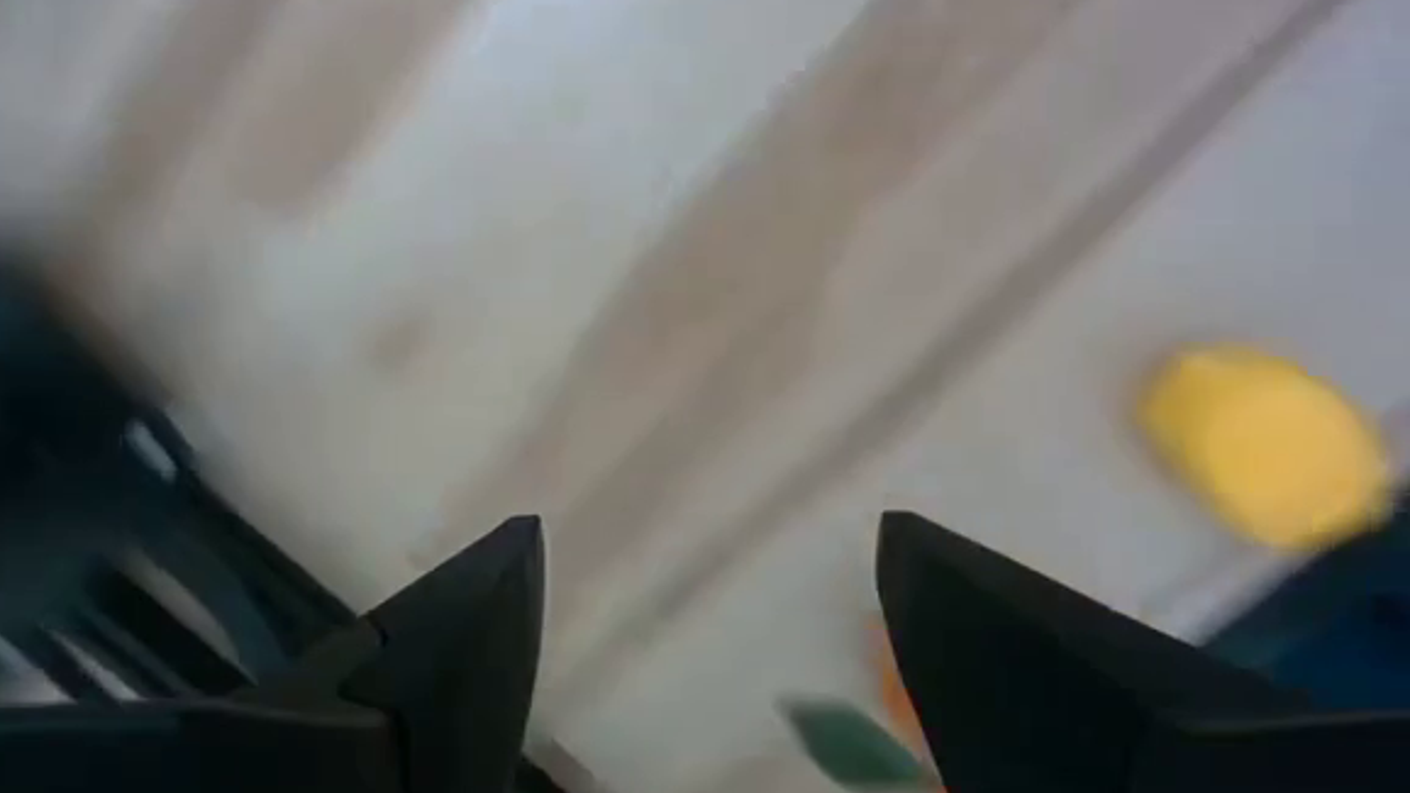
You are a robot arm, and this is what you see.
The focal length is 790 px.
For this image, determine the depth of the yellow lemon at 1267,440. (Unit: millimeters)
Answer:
217 millimeters from the camera.
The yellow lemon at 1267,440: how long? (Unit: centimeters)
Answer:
Around 7.0 centimeters, longest side.
